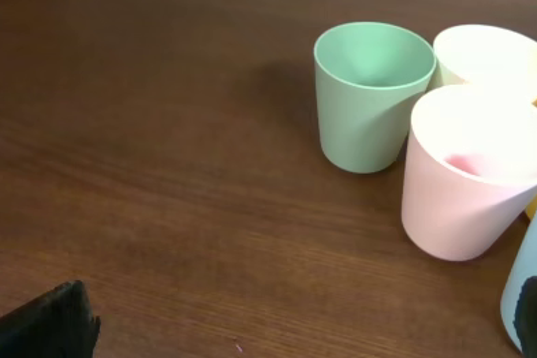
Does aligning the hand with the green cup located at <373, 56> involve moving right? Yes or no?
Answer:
Yes.
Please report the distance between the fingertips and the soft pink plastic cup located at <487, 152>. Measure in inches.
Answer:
8.2 in.
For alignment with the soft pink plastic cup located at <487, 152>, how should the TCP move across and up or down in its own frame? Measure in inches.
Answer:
Right: 4.3 in; down: 2.0 in.
